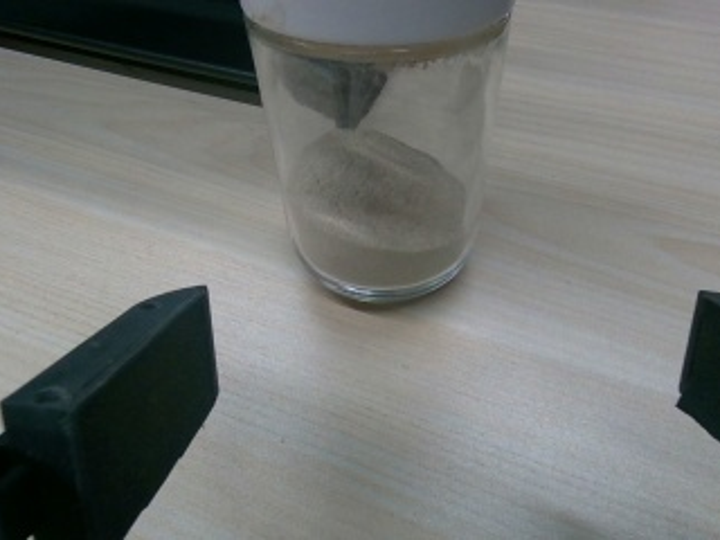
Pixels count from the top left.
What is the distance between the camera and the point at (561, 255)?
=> around 0.191 m
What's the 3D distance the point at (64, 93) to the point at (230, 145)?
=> around 0.118 m
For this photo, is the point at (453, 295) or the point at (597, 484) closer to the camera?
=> the point at (597, 484)
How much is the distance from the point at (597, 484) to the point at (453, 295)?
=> around 0.076 m
